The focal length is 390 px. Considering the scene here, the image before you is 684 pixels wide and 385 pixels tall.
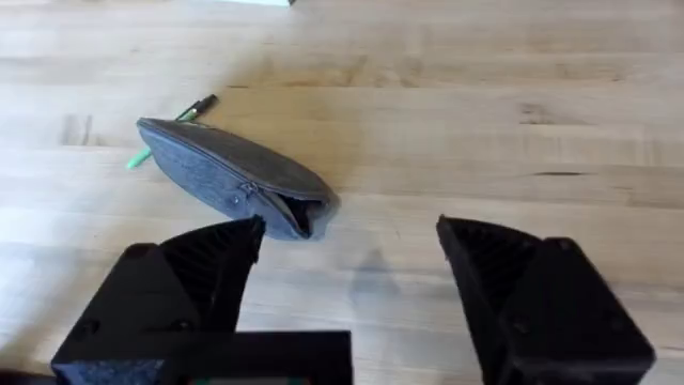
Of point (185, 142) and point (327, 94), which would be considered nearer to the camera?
point (185, 142)

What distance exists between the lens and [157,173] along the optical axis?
0.515 meters

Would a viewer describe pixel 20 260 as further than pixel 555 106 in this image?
Yes

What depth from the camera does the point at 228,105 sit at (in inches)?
20.43

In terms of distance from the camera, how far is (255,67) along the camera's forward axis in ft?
1.724

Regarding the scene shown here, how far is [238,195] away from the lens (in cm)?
41.8

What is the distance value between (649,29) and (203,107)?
55.0cm

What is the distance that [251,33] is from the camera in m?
0.540

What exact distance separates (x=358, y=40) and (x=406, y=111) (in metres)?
0.120

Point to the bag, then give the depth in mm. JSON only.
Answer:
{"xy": [230, 176], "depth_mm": 404}

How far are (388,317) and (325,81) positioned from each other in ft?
0.972

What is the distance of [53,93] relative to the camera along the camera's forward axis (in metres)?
0.575

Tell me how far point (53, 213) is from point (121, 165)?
0.112m

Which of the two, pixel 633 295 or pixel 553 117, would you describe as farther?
pixel 553 117

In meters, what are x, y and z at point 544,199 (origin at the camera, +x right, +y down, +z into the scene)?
(0.215, 0.013, 0.425)

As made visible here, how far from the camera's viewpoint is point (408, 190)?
451 mm

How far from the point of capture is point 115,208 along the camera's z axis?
514 millimetres

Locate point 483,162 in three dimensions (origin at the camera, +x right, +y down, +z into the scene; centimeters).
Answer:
(15.6, -2.9, 44.5)
